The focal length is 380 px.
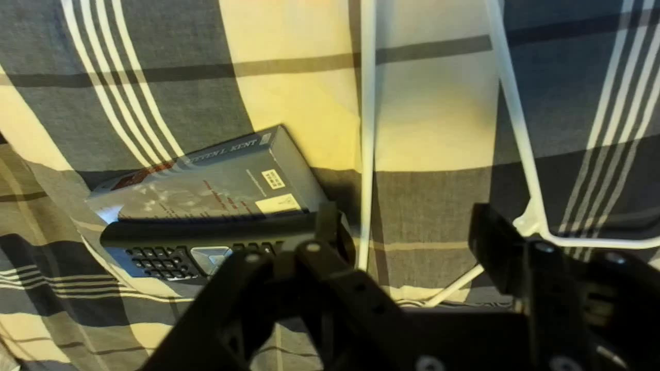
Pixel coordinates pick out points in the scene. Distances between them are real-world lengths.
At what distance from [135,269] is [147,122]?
12.2 cm

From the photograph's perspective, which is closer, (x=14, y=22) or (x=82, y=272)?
(x=14, y=22)

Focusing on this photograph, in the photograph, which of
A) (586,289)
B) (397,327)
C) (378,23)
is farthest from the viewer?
(378,23)

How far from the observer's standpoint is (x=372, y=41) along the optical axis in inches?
8.39

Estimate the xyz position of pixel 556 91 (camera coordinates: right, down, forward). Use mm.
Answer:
(131, -56, 222)

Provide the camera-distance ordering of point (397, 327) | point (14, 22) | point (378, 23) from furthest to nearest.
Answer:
point (14, 22), point (378, 23), point (397, 327)

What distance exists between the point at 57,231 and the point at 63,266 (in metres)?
0.067

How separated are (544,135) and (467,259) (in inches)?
4.41

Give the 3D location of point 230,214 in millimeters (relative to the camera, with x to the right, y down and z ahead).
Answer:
(-74, 20, 273)

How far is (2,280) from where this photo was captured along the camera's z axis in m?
0.560

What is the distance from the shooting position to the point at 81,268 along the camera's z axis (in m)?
0.538

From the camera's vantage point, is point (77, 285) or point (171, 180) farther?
point (77, 285)

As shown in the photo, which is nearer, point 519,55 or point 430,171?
point 519,55

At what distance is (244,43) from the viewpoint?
22.3 centimetres

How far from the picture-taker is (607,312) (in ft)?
0.374

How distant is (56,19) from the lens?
0.747ft

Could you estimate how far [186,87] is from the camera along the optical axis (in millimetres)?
240

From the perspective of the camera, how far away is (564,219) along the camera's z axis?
27.8 centimetres

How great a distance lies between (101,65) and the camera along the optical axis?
0.239m

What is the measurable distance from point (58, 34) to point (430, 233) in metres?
0.277

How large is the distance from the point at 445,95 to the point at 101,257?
0.422 m

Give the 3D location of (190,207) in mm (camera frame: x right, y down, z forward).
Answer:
(-104, 15, 276)

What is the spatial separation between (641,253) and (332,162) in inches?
9.91
